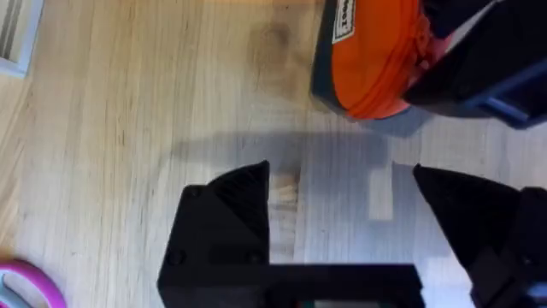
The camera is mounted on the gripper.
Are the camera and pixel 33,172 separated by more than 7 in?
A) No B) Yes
B
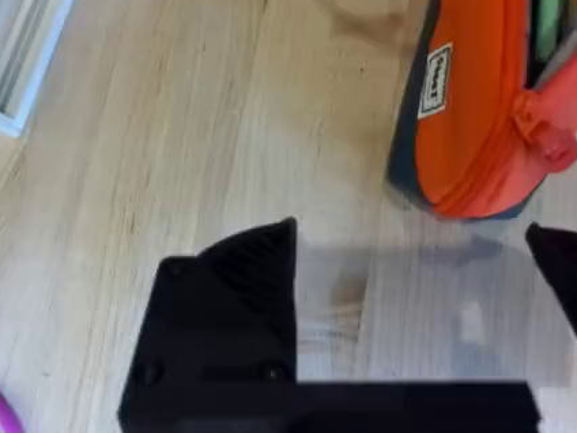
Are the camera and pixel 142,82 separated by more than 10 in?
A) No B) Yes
B
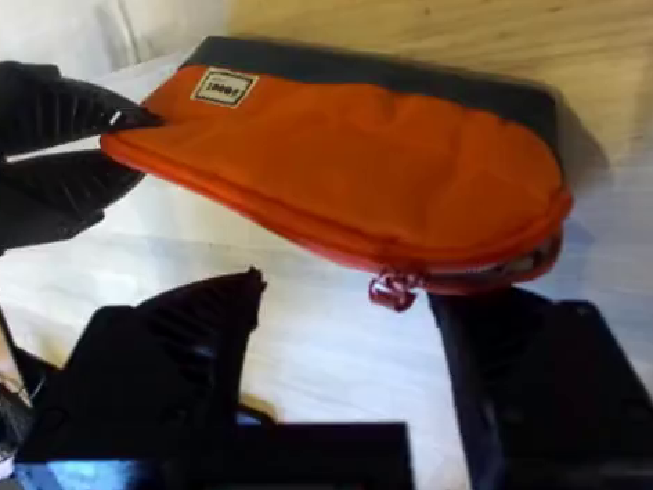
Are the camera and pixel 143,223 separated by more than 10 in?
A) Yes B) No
A
